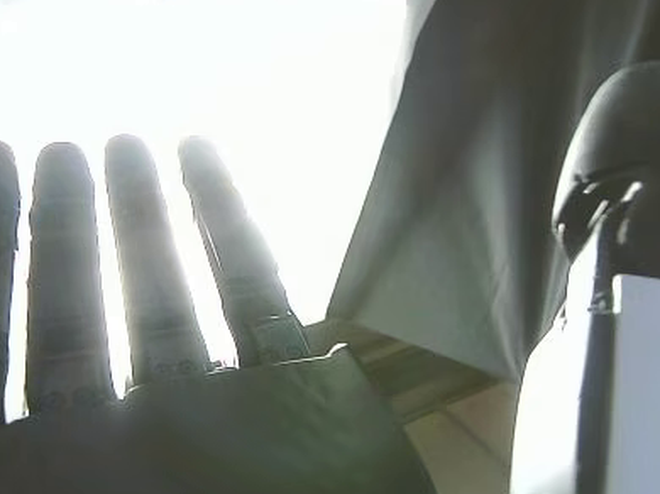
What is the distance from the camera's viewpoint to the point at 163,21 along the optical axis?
45.6 centimetres

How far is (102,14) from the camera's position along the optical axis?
1.394ft

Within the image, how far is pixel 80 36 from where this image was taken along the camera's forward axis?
42.5 cm

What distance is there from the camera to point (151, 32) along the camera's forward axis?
456 millimetres

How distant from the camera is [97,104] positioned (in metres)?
0.467

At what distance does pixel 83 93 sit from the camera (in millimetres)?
456
